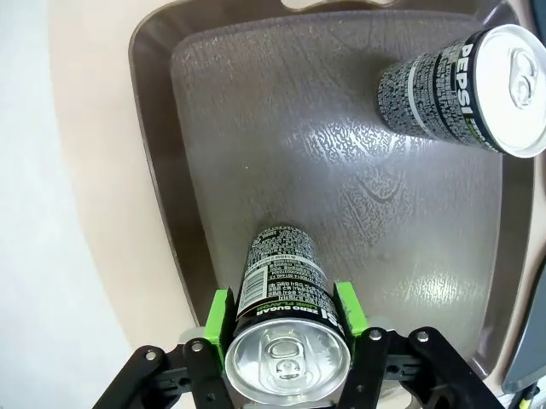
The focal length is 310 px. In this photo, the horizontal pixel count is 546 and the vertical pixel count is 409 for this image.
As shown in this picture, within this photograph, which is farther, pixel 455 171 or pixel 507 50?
pixel 455 171

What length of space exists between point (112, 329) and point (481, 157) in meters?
0.368

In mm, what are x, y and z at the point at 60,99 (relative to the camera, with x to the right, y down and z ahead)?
(-171, -88, 196)

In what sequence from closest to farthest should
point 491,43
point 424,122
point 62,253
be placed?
point 491,43
point 424,122
point 62,253

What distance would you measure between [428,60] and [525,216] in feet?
0.594

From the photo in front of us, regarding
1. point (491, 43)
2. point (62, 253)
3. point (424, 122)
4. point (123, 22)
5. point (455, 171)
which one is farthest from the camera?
point (62, 253)

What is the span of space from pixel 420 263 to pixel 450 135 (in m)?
0.143

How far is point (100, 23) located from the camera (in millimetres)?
179

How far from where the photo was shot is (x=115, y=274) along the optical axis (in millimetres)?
241

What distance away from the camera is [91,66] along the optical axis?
19.0 centimetres

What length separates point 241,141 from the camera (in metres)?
0.206

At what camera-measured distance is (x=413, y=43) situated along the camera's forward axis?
0.183 m

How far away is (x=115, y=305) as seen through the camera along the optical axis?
0.251m

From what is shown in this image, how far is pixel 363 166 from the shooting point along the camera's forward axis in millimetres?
210

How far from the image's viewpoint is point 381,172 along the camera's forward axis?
211 mm

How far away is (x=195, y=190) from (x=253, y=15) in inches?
5.05

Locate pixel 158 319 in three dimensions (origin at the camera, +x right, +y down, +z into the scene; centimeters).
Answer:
(-10.3, 9.9, 25.3)

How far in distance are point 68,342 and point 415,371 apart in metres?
0.351

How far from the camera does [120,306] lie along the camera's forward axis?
0.824 feet

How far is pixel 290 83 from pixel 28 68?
0.228 metres

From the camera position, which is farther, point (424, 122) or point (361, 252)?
point (361, 252)

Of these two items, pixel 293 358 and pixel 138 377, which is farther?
pixel 293 358

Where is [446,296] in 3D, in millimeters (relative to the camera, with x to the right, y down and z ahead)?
(157, 79, 243)
